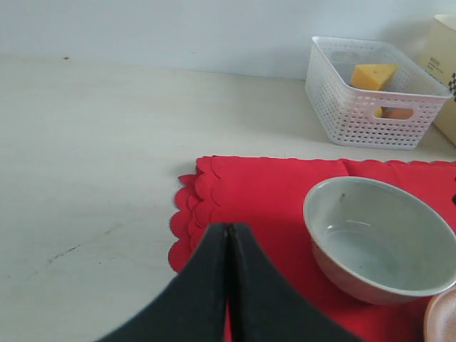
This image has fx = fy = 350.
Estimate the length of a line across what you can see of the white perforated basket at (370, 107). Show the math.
Physical size ≈ 22.2 cm
Edges: (305, 88), (446, 101)
Size in the image = √((446 − 305)² + (101 − 88)²) = 142 px
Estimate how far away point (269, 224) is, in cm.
35.2
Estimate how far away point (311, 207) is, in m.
0.32
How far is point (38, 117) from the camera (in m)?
0.48
